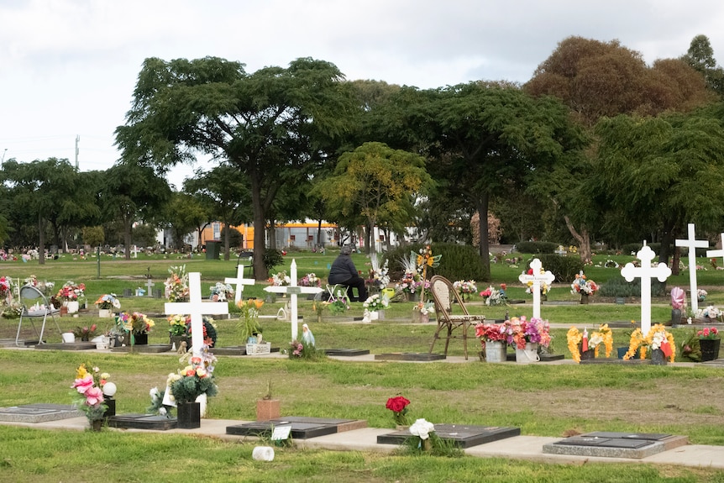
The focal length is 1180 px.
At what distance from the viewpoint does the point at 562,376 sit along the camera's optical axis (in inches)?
633

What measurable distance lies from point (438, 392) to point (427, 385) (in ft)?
1.95

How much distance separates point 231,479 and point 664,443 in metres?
3.59

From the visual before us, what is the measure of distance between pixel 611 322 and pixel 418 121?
1125 inches

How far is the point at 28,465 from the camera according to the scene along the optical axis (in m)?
10.0

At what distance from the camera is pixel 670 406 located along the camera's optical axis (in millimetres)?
13445

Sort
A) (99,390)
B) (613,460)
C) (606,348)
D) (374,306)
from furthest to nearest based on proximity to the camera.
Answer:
(374,306), (606,348), (99,390), (613,460)

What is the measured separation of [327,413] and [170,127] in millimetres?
38271

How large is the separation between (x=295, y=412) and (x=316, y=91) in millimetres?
38612

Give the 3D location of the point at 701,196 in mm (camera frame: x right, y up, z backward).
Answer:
(10554, 1383, -36781)

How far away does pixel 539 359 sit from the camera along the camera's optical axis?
18094 mm

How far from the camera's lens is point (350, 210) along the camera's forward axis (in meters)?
49.9

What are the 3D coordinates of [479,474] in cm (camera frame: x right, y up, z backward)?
(89, -176, -895)

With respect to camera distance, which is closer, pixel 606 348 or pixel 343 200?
pixel 606 348

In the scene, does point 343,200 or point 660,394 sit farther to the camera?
point 343,200

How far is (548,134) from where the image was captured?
49.8 m

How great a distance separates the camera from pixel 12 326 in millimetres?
29141

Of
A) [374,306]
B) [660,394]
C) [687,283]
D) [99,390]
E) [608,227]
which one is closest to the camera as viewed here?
[99,390]

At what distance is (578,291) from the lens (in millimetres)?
32875

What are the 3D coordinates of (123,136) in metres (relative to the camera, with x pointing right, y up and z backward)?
(-10.85, 4.78, -53.94)

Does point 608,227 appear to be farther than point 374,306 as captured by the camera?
Yes

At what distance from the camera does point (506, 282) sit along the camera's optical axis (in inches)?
1934

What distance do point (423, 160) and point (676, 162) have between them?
13.9 metres
